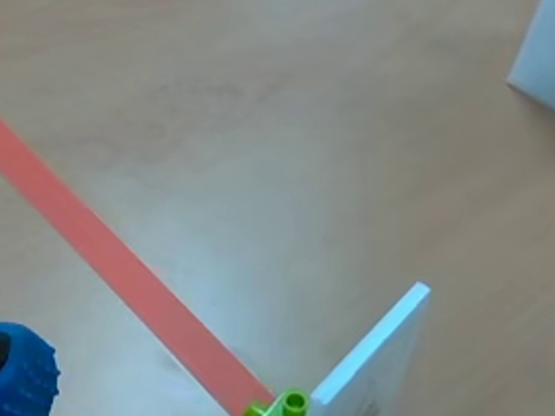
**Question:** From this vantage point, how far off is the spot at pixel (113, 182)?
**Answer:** 38.8 centimeters

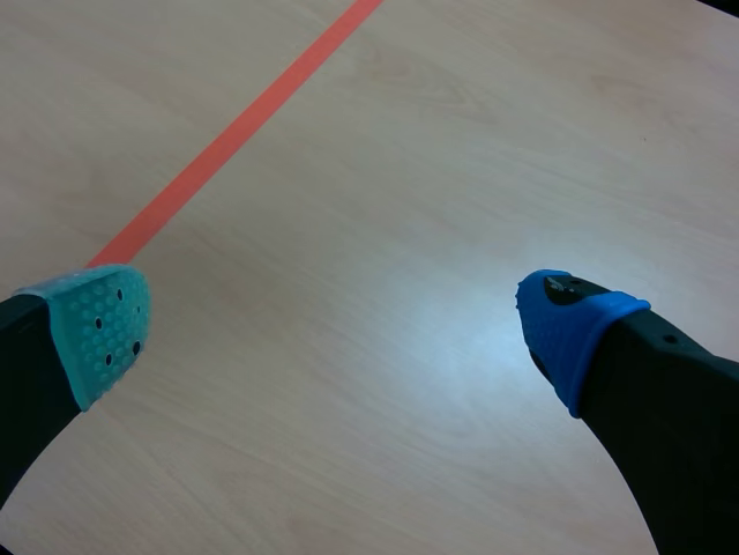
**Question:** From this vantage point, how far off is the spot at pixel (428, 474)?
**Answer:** 26.6 centimeters

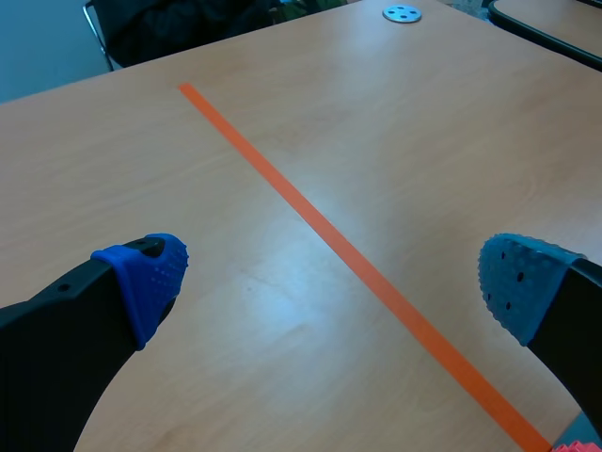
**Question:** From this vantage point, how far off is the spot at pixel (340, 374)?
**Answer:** 29.1 centimeters

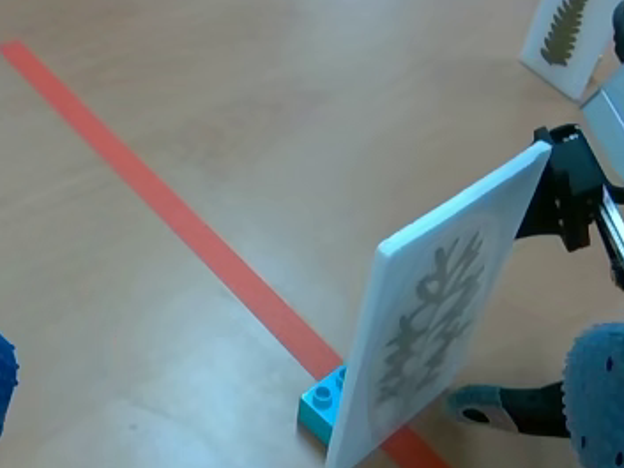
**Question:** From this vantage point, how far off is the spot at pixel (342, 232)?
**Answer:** 42.5 centimeters

